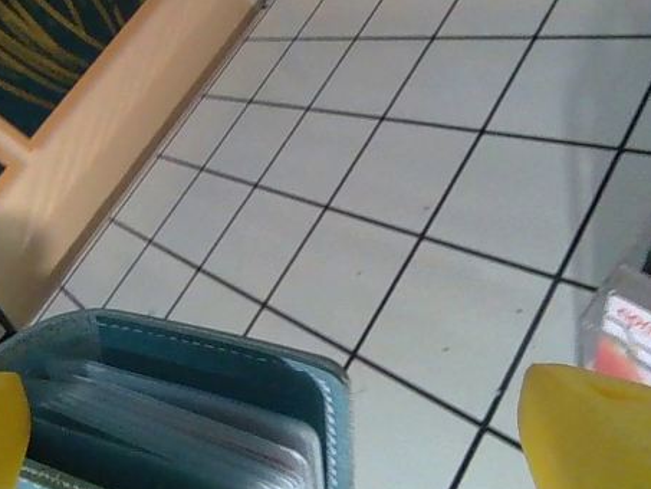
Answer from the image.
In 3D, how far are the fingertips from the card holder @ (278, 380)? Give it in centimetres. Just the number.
1.7
